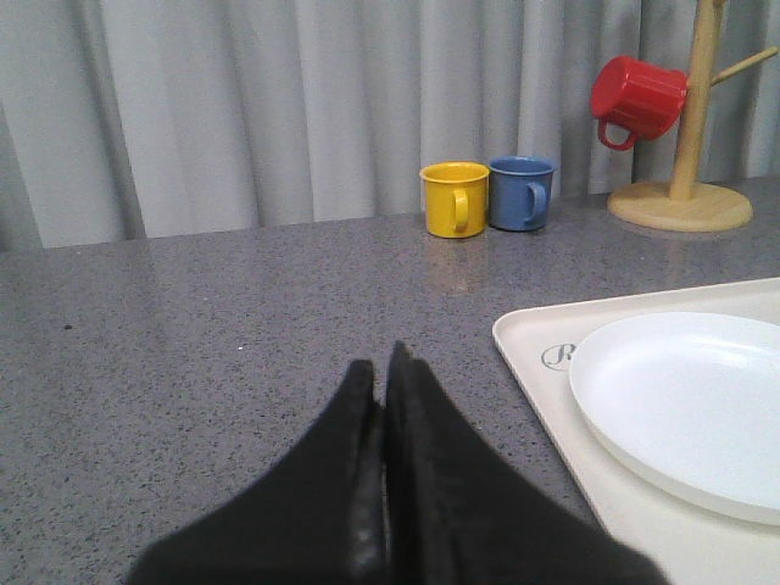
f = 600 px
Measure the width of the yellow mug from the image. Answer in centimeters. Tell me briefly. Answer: Close to 6.6 centimetres.
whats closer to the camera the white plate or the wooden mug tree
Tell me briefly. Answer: the white plate
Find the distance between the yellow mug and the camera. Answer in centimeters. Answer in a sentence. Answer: That's 62.5 centimetres.
